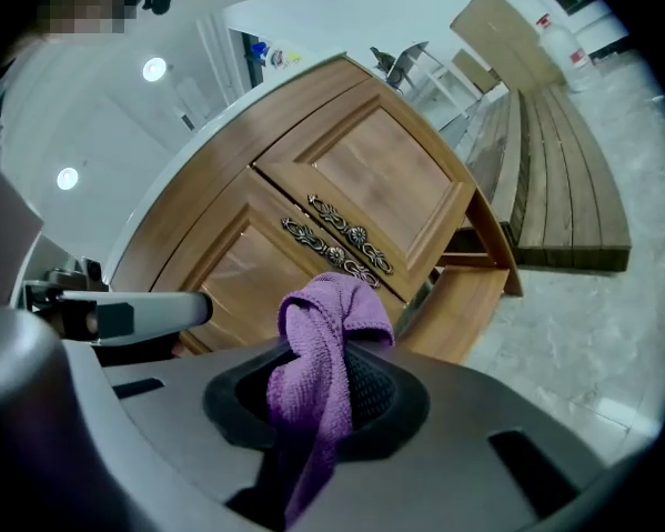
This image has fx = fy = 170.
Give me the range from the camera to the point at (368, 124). 20.2 centimetres.
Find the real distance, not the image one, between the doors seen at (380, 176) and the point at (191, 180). 25.0 centimetres.
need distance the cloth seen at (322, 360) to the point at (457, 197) 31.5 centimetres.
